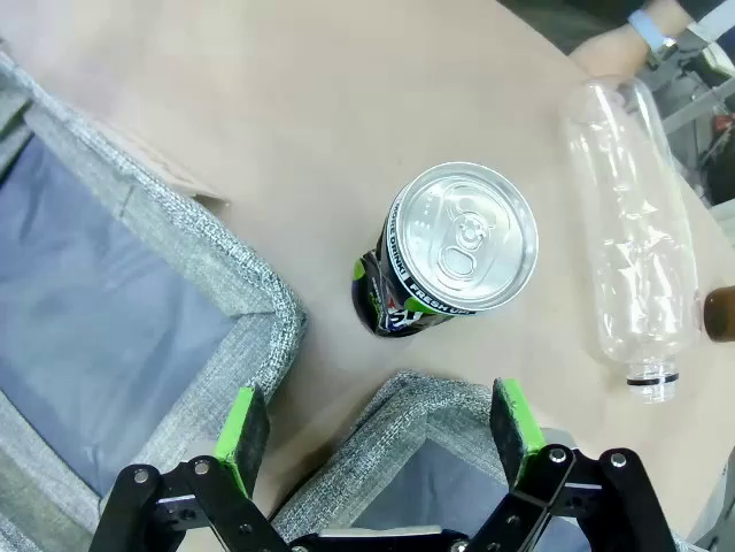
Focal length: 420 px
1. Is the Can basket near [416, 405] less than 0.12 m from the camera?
no
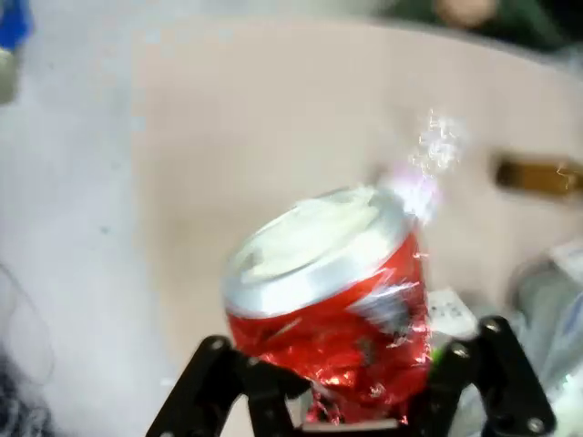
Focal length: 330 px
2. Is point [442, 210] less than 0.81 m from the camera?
yes
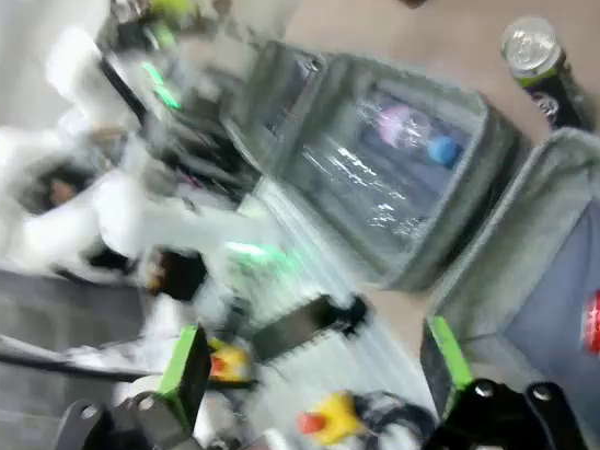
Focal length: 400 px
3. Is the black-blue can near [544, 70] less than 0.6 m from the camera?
yes
